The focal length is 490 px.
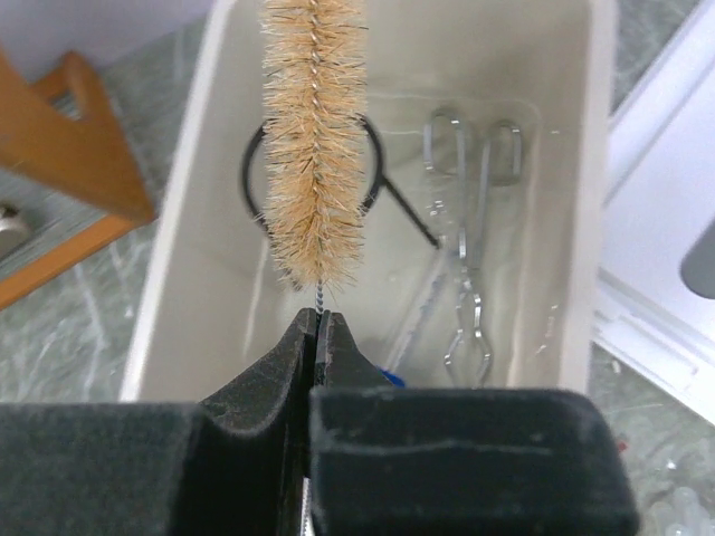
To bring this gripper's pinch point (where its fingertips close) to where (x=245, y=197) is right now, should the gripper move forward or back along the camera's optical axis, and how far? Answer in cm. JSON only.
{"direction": "forward", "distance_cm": 11.8}

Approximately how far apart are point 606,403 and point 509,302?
91mm

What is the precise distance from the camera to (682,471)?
0.313m

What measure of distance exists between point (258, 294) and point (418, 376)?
130 mm

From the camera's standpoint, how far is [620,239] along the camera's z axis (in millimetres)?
333

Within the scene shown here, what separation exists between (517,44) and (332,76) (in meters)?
0.200

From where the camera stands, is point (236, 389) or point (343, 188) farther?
point (343, 188)

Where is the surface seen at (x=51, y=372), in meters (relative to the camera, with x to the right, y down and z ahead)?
(-0.269, 0.092, 0.416)

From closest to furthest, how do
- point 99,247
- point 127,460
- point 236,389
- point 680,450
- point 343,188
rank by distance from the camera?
point 127,460 → point 236,389 → point 343,188 → point 680,450 → point 99,247

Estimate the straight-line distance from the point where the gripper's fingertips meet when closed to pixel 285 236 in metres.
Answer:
0.031

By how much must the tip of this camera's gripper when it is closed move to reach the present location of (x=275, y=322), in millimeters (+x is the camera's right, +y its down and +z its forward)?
(-53, 24, 225)

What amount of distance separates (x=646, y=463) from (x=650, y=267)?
0.128 meters

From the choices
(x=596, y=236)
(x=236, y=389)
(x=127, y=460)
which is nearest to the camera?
(x=127, y=460)

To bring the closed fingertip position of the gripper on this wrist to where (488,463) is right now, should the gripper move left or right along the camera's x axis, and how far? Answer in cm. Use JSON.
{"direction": "right", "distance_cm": 1.9}

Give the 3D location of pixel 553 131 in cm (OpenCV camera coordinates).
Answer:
(11.9, -8.4, 29.8)

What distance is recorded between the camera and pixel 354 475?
1.25 inches

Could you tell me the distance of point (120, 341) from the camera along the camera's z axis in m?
0.409

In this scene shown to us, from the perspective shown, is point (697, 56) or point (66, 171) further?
point (697, 56)

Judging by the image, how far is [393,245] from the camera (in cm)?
37.5

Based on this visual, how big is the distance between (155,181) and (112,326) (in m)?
0.134

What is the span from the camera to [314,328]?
12.9 cm

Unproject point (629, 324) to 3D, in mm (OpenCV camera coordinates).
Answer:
(178, 37, 322)

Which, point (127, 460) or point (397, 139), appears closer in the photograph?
point (127, 460)

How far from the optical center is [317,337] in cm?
12.2

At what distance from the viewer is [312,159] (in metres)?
0.130

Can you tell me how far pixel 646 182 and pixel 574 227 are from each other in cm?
16.3

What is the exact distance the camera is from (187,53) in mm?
454
